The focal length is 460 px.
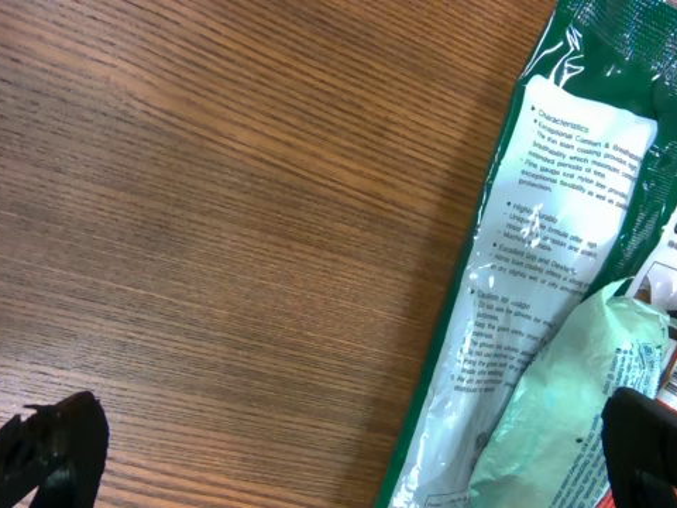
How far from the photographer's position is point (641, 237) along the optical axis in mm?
165

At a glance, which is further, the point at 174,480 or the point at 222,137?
the point at 174,480

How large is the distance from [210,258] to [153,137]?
0.044 metres

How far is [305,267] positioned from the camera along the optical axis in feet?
0.550

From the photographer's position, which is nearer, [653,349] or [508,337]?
[653,349]

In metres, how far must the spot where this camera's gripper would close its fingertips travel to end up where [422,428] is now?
0.082

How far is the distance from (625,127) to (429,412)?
0.410ft

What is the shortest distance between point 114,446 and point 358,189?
131 mm

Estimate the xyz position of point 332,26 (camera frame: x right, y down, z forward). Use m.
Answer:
(-0.002, -0.076, 0.153)

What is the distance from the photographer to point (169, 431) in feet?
0.573

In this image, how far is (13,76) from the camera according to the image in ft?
0.478

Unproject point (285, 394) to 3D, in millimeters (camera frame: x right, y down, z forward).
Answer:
(-20, 54, 177)

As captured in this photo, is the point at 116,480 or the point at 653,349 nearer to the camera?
the point at 653,349

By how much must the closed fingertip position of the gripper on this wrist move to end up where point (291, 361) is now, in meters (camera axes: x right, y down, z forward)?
(-0.022, 0.007, 0.079)

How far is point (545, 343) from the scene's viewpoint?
0.169 m

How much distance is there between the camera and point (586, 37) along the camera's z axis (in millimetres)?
153

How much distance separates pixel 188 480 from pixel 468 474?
108 mm

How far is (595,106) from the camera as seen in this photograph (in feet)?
0.513

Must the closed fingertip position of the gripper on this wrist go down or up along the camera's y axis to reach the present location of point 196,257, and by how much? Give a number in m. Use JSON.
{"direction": "up", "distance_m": 0.033}

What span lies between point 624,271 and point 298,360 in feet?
0.423

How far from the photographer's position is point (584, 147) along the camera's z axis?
157mm

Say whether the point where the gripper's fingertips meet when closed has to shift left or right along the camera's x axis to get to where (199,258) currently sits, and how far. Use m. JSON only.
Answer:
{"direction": "left", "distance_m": 0.053}

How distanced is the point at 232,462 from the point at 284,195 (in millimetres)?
105

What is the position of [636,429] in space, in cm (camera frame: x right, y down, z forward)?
(5.2, 3.0, 7.5)

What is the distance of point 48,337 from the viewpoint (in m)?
0.163
